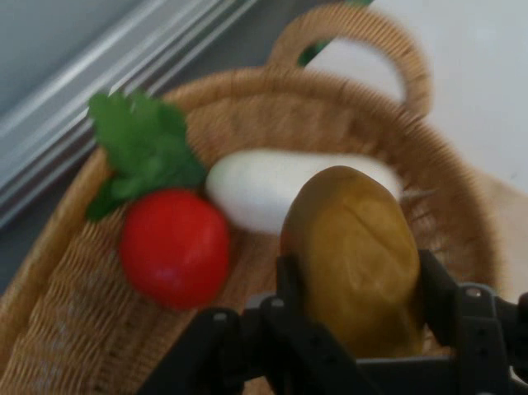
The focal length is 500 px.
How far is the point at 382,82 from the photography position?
39.0cm

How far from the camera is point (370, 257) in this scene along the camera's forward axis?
159mm

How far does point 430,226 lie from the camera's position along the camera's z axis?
12.94 inches

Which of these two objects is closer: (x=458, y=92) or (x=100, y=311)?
(x=100, y=311)

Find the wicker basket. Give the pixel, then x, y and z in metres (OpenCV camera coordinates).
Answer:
(67,329), at (-0.115, 0.078, 0.294)

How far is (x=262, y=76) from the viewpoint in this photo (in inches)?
13.07

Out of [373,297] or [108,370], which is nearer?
[373,297]

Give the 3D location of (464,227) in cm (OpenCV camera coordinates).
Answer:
(12.2, 1.9, 30.7)

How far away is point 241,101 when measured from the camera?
33.8 cm

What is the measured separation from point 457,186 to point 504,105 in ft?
0.371

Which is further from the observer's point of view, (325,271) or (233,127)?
(233,127)

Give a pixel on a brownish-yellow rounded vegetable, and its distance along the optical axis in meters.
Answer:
[354,259], 0.158 meters

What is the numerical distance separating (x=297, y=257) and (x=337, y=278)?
2.0cm

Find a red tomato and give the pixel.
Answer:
[174, 248]

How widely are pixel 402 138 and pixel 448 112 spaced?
0.075 metres

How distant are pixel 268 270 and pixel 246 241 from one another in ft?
0.081

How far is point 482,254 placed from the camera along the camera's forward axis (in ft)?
0.966

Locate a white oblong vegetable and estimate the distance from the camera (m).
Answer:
(257,185), 0.307 m

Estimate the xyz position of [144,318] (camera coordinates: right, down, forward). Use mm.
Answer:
(-77, 78, 319)

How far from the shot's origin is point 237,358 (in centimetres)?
13.0

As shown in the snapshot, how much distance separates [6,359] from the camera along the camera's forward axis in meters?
0.268
